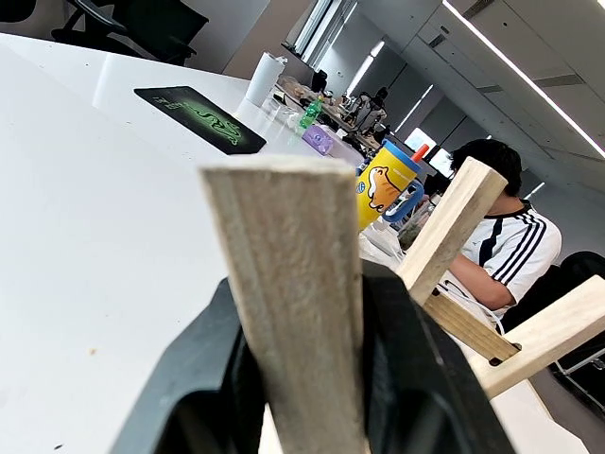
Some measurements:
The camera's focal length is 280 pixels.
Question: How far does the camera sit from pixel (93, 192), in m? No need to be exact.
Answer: Somewhere near 0.29 meters.

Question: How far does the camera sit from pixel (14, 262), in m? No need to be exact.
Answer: Somewhere near 0.20 meters.

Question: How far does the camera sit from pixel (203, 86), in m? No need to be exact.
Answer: Somewhere near 0.82 meters.

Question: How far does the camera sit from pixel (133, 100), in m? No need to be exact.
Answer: Somewhere near 0.50 meters.

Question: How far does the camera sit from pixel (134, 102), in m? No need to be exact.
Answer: Somewhere near 0.49 meters.

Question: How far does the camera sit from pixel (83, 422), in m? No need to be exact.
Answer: Somewhere near 0.16 meters.

